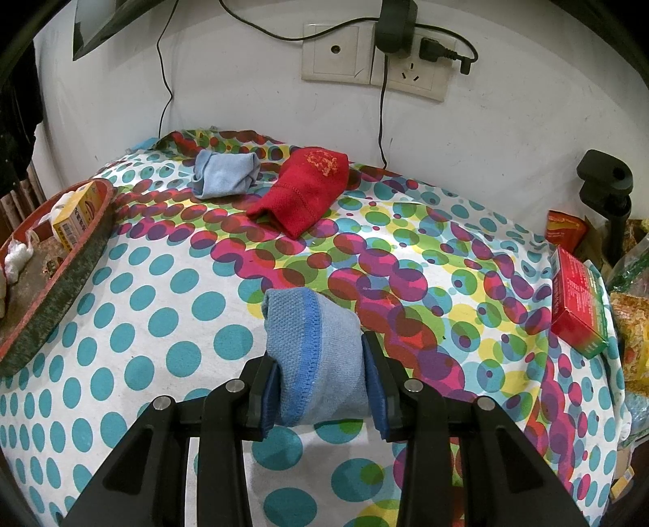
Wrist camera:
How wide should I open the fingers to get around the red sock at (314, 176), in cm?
5.5
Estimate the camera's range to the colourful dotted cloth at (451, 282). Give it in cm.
17.9
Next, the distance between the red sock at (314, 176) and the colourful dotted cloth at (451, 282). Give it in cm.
14.5
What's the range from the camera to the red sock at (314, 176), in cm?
20.5
